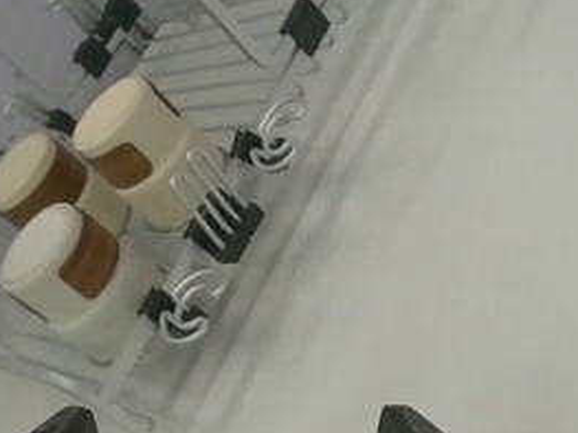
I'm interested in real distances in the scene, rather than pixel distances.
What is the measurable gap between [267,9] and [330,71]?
0.12 meters

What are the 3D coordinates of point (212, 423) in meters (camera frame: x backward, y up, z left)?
(-0.526, -0.129, 0.048)

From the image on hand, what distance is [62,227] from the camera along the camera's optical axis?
1.684 ft

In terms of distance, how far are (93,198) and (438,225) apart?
26.0 centimetres

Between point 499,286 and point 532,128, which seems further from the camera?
point 532,128

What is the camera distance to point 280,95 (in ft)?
1.91

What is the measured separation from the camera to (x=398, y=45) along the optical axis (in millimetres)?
653

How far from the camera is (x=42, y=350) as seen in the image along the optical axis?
2.116ft

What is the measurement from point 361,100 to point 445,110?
0.08 metres

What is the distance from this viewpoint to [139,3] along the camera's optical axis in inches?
34.00

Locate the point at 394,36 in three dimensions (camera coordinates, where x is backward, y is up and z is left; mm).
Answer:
(-664, 133, -78)

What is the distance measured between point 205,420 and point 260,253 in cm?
12.8

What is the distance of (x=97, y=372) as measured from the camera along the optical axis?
599mm

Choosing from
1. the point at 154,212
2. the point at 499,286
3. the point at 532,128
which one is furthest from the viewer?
the point at 154,212

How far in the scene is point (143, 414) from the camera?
0.57 metres

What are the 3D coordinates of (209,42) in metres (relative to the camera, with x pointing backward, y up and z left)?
(-0.819, 0.160, 0.074)

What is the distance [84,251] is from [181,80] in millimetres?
337

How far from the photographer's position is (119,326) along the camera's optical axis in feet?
1.73

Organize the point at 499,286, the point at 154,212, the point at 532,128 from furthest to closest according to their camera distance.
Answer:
the point at 154,212 > the point at 532,128 > the point at 499,286

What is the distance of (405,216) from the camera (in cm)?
53.5

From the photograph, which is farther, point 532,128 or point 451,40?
point 451,40

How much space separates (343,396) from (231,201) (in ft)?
0.48

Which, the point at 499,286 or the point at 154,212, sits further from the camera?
the point at 154,212
